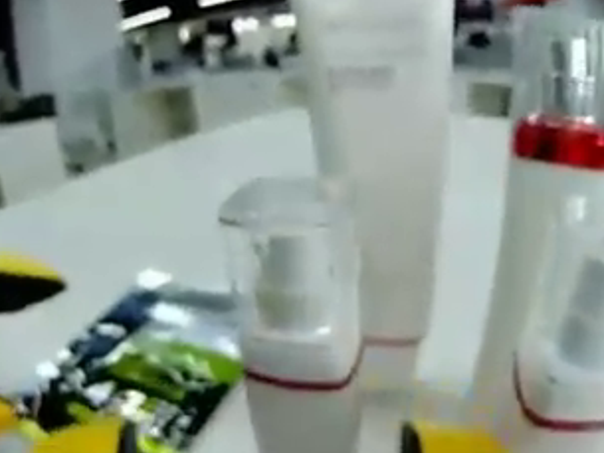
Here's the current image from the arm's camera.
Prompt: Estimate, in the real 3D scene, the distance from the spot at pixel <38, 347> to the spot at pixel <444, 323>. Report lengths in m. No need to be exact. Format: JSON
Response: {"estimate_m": 0.26}

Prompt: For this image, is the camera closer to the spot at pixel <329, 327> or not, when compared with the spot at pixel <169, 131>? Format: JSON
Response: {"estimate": true}

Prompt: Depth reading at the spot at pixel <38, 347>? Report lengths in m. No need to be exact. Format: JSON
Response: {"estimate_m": 0.23}

